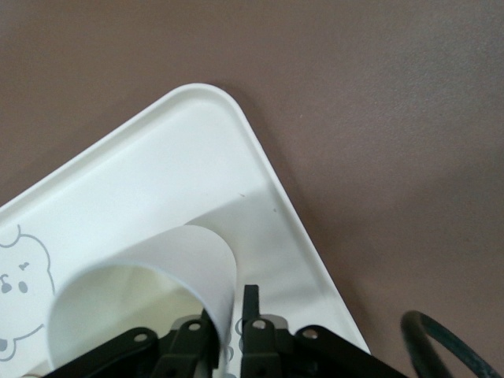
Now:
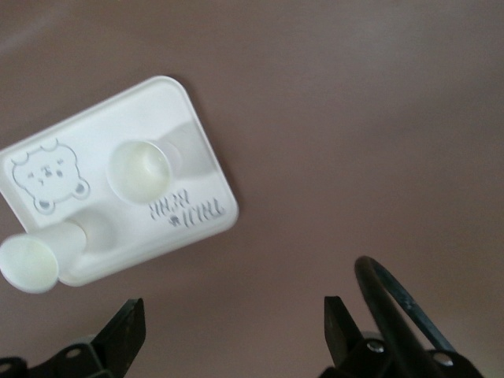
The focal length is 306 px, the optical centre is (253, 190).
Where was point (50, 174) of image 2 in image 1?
[8, 288]
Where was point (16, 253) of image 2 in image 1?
out of view
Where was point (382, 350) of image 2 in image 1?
on the gripper
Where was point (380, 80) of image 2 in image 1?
out of view
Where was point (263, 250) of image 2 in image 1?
out of view
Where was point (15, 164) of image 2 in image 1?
out of view
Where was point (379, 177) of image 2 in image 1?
out of view
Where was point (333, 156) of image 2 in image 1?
out of view
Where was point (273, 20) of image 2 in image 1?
out of view
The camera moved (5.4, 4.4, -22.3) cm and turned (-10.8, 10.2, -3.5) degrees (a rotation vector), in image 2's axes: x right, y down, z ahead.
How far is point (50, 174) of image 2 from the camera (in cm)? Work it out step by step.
In image 1: (8, 288)
Lens distortion: small
Corrected for the turn = (8, 288) rotated by (10.8, -10.2, 3.5) degrees = (-89, 220)
Shift in x = -89 - 50 = -139 px
Pixels from centre = -89 - 253 = -342 px
Depth = (focal length * move right - pixels from centre * move ahead) / shift = (306 * 5.4 - (-342) * (-22.3)) / (-139) = (1652.4 - 7626.6) / (-139) = -5974.2 / (-139) = 43.0 cm
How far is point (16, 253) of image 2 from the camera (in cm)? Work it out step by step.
In image 1: out of view, so can't triangulate
Estimated depth ≈ 37.0 cm
